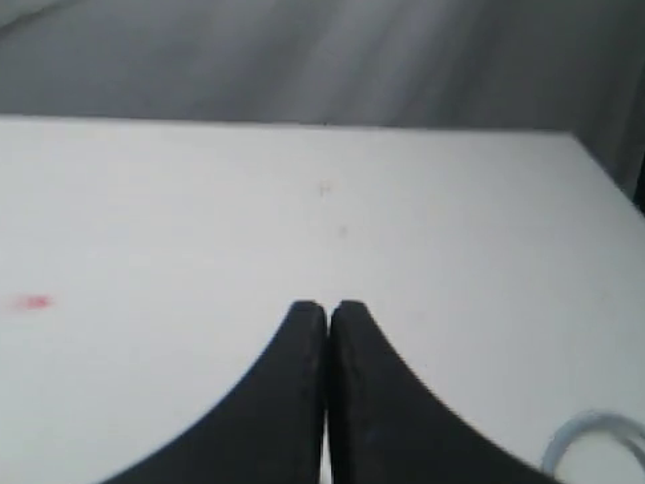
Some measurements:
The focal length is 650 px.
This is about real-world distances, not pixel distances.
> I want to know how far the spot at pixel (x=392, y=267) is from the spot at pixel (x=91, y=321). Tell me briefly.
roughly 8.4 in
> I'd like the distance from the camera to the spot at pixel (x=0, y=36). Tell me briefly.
34.5 in or so.
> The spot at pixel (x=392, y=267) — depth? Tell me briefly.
Maybe 19.4 in.
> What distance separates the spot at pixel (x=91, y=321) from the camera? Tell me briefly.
Roughly 16.6 in from the viewpoint.
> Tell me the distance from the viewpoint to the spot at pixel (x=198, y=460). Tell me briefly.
Estimated at 2.6 in.
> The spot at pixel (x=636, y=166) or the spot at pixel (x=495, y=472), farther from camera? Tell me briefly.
The spot at pixel (x=636, y=166).
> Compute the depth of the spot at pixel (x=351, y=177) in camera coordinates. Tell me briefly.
Roughly 24.1 in from the viewpoint.
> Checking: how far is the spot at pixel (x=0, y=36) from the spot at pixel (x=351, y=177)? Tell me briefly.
I get 22.7 in.
